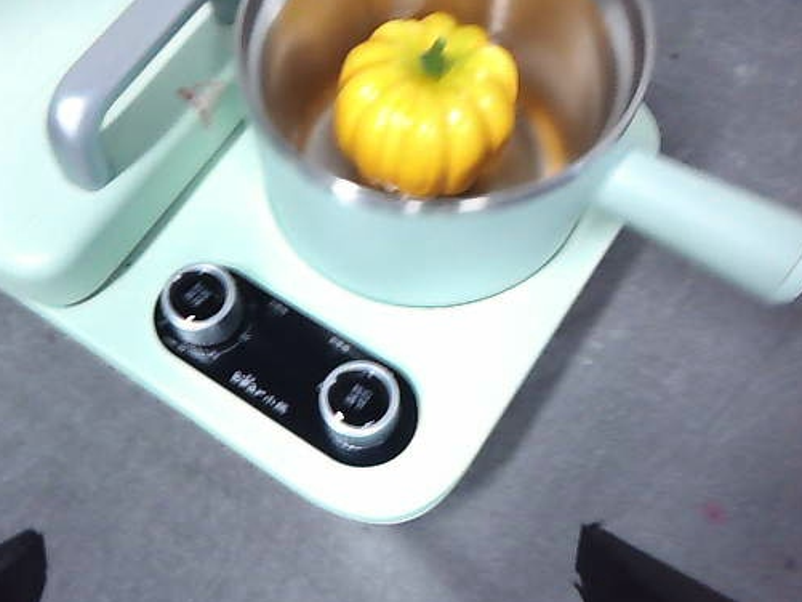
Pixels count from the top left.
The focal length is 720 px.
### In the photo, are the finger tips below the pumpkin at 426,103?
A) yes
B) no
A) yes

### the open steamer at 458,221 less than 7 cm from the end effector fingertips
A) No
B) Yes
A) No

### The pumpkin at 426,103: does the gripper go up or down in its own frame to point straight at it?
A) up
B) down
A) up

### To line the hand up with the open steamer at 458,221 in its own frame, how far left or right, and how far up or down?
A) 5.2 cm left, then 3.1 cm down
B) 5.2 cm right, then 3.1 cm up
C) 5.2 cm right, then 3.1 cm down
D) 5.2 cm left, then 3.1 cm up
B) 5.2 cm right, then 3.1 cm up

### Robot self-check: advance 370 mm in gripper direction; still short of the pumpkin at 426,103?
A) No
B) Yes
A) No

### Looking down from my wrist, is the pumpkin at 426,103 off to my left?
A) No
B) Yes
A) No

